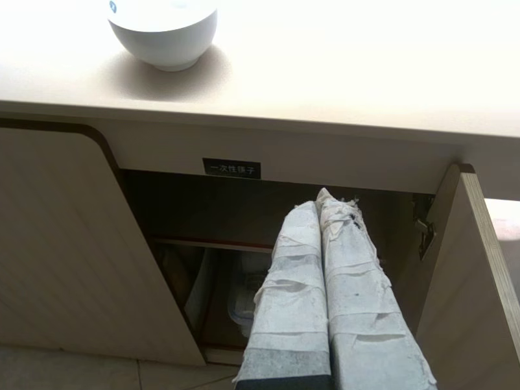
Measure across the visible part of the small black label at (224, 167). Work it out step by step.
Actual size ~ 6.9 cm
Edge pixels: (204, 166), (260, 171)
Size in pixels = sqrt((260 - 204)**2 + (171 - 166)**2) = 56 px
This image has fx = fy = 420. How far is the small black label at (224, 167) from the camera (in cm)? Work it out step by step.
Depth = focal length * actual size / size in pixels = 420 * 6.9 / 56 = 51.8 cm
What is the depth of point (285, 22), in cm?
53.3
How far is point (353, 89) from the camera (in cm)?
45.5
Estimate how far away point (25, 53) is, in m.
0.480
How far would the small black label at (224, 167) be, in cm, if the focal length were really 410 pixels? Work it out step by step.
Depth = focal length * actual size / size in pixels = 410 * 6.9 / 56 = 50.5 cm
